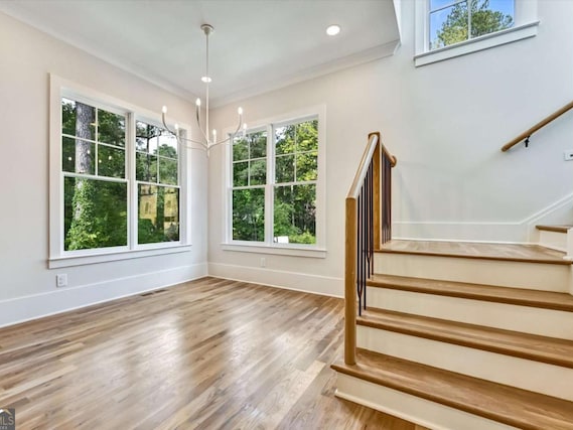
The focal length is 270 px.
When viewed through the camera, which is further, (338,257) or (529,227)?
(338,257)

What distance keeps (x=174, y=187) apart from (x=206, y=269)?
1485 millimetres

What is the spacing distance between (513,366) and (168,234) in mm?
4017

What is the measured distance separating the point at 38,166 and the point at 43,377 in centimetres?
210

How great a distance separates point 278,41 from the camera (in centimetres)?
313

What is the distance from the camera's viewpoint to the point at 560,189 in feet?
8.76

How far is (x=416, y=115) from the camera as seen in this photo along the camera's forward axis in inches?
126

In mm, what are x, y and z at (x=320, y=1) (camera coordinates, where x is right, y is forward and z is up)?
(315, 2576, 2014)

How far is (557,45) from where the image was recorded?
269 cm

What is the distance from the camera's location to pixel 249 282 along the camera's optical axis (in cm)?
418

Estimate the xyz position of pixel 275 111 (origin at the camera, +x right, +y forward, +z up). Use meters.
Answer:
(-0.18, 4.04, 1.55)

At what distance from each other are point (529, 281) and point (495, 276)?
158 millimetres

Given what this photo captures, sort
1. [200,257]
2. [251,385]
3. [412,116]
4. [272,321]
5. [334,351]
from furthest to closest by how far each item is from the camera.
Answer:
[200,257], [412,116], [272,321], [334,351], [251,385]

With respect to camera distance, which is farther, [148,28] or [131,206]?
[131,206]

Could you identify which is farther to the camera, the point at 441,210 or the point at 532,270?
the point at 441,210

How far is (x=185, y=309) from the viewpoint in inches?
116

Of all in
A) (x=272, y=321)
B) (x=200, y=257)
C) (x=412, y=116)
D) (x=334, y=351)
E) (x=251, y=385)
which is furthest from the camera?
(x=200, y=257)

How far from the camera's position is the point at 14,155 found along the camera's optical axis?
8.19 ft

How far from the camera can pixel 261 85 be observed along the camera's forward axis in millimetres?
4076

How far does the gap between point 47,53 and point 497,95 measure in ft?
15.4

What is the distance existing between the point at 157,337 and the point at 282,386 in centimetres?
123

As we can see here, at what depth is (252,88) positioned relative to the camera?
4158mm

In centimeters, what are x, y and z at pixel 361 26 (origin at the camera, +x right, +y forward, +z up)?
(79, 296, 202)
